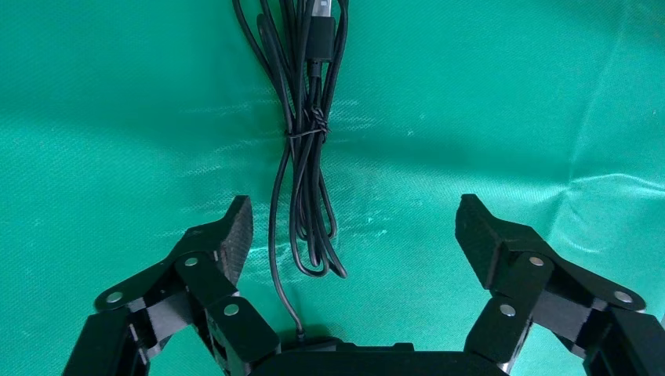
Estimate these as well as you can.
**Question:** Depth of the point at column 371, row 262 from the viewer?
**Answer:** ~7.9 inches

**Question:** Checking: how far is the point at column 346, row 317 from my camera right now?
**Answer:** ~8.1 inches

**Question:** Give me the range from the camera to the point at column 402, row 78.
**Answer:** ~6.9 inches

